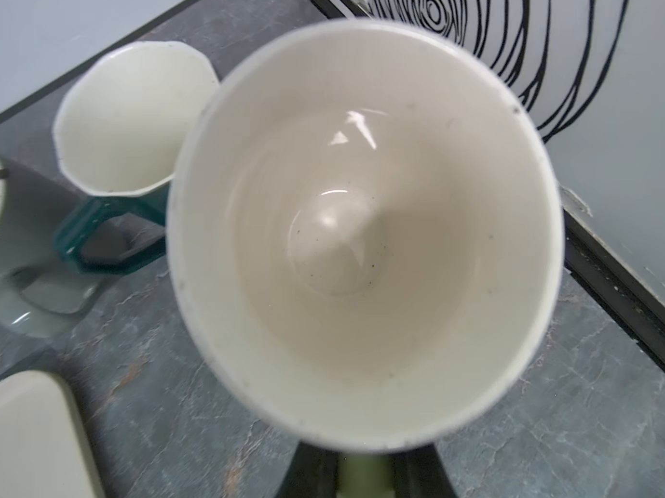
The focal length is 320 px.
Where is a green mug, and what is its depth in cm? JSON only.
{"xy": [130, 107], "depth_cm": 18.1}
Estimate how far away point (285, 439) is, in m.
0.208
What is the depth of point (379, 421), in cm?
6.8
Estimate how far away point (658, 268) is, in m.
0.240
